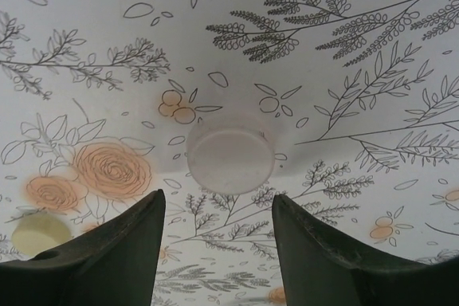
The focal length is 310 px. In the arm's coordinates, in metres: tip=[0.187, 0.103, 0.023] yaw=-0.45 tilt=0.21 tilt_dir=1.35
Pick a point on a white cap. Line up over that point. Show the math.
White cap: at (230, 158)
Going straight down, the gripper lands at: (218, 194)
Offset right in the picture ≈ 0.006 m
Offset up in the picture ≈ 0.020 m
Picture right, in the arm's axes = (cos(yaw), sin(yaw)) = (cos(-0.45), sin(-0.45)) = (0.900, -0.435)
Picture up, in the arm's axes = (-sin(yaw), cos(yaw)) = (0.435, 0.900)
Move = offset right × picture right + offset up × picture up = 0.006 × (0.900, -0.435) + 0.020 × (0.435, 0.900) = (0.014, 0.015) m
Goal = tip + move = (0.187, 0.103) + (0.014, 0.015) = (0.201, 0.118) m
Distance to move = √(0.014² + 0.015²) = 0.021 m
Already lined up (within 0.02 m)? 0.021 ≥ 0.02, so no
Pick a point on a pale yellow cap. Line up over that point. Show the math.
Pale yellow cap: at (41, 233)
Going straight down, the gripper lands at: (218, 194)
Offset right in the picture ≈ -0.107 m
Offset up in the picture ≈ -0.043 m
Picture right, in the arm's axes = (cos(yaw), sin(yaw)) = (cos(-0.45), sin(-0.45)) = (0.900, -0.435)
Picture up, in the arm's axes = (-sin(yaw), cos(yaw)) = (0.435, 0.900)
Move = offset right × picture right + offset up × picture up = -0.107 × (0.900, -0.435) + (-0.043) × (0.435, 0.900) = (-0.115, 0.008) m
Goal = tip + move = (0.187, 0.103) + (-0.115, 0.008) = (0.072, 0.111) m
Distance to move = √((-0.115)² + 0.008²) = 0.115 m
Already lined up (within 0.02 m)? 0.115 ≥ 0.02, so no
